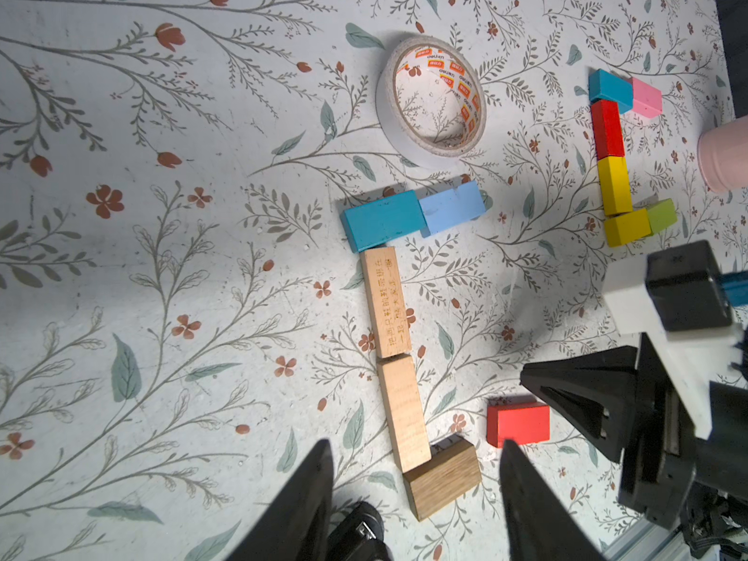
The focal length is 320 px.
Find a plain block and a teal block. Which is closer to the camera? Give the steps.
Plain block: pixel (382, 220), depth ≈ 23.4 cm
Teal block: pixel (609, 88), depth ≈ 36.1 cm
Compare the depths: 23.4 < 36.1
Closer to the camera: plain block
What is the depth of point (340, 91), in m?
0.241
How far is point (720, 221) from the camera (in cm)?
47.9
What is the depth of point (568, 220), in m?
0.338
